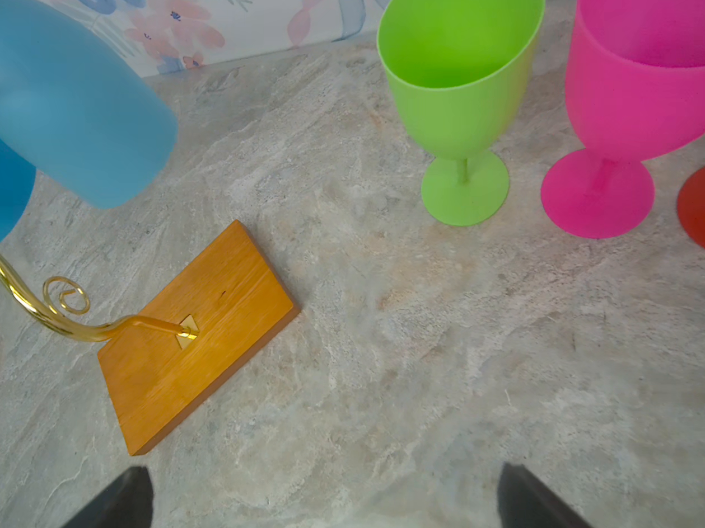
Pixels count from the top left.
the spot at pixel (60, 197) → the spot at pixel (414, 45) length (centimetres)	56
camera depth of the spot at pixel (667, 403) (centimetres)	26
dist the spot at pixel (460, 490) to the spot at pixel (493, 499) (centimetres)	2
